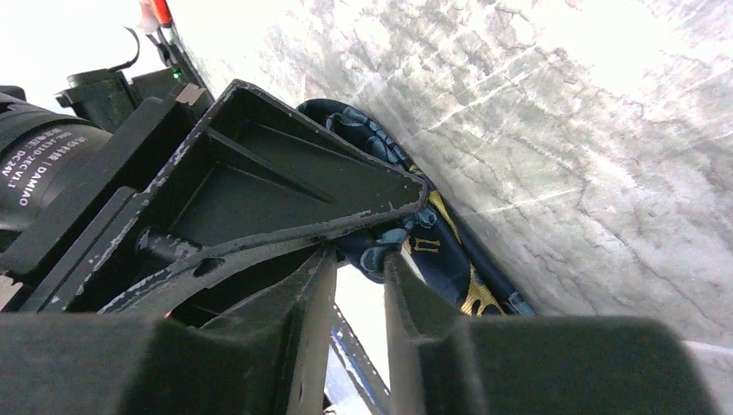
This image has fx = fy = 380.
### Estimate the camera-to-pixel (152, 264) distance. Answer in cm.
It's about 11.2 cm away.

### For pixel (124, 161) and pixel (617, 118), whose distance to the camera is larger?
I'd go with pixel (124, 161).

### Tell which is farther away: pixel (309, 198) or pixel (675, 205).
It's pixel (309, 198).

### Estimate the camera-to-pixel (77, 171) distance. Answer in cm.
The camera is 12.0 cm from pixel (77, 171).

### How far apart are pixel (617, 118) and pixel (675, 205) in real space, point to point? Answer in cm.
It's about 2.2 cm.

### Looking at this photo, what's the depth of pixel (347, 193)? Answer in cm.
That's 13.6 cm.

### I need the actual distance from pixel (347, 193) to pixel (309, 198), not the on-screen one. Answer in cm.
It comes to 1.3 cm.

